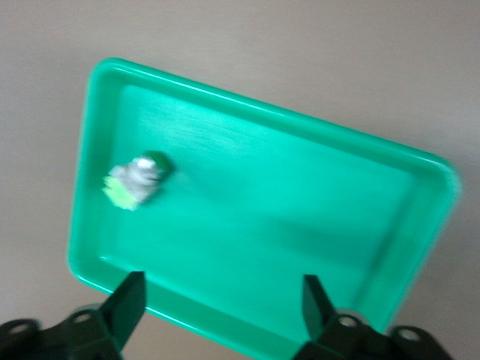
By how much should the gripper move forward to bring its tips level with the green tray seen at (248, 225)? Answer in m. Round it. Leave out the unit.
0.13
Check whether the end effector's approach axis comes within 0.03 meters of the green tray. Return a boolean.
true
